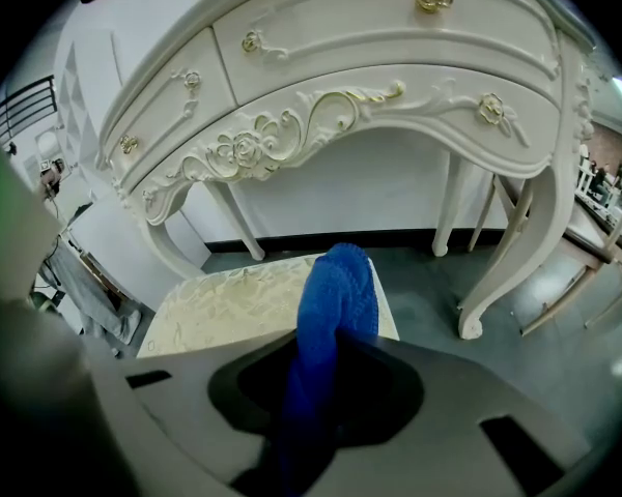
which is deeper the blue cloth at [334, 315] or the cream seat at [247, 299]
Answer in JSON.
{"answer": "cream seat"}

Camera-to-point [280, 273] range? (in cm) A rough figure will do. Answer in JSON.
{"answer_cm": 18}

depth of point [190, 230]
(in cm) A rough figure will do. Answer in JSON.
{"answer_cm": 96}

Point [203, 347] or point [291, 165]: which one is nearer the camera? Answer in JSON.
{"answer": "point [203, 347]"}

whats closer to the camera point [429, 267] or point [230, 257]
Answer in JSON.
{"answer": "point [429, 267]"}

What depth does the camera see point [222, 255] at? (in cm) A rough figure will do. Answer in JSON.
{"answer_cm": 106}

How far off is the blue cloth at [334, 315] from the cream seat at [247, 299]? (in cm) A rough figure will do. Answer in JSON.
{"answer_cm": 11}

